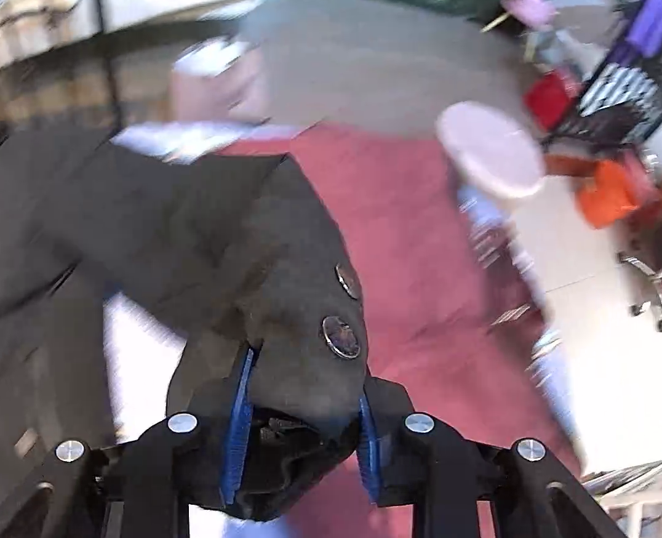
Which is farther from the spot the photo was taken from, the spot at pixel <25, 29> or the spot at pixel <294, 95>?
The spot at pixel <294, 95>

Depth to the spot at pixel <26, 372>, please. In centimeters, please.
22.8 centimetres

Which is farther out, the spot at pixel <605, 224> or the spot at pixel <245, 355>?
The spot at pixel <605, 224>

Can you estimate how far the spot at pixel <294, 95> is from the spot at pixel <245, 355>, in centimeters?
138.9 centimetres

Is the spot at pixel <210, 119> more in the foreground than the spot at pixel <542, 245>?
Yes

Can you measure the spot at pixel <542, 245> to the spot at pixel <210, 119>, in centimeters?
146.7 centimetres

